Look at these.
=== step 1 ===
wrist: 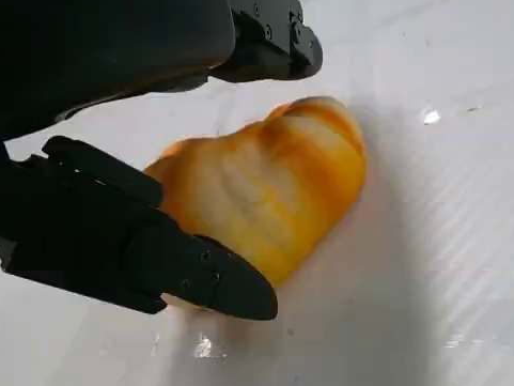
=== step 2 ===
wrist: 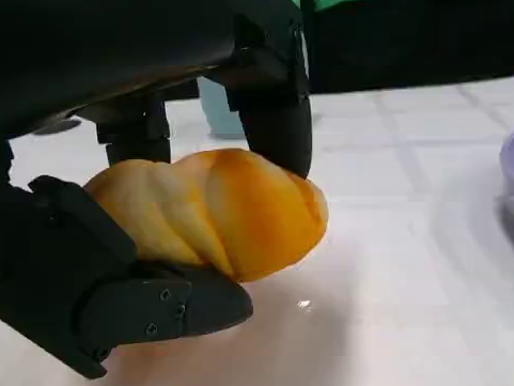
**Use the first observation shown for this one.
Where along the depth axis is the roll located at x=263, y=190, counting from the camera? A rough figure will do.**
About 0.15 m.

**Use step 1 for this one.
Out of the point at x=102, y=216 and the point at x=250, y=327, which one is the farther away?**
The point at x=250, y=327.

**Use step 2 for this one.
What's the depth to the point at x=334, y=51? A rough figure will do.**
About 0.71 m.

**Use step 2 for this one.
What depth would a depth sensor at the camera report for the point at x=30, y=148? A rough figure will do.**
About 0.46 m.

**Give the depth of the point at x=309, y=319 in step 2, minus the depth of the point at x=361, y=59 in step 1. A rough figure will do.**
-0.06 m.

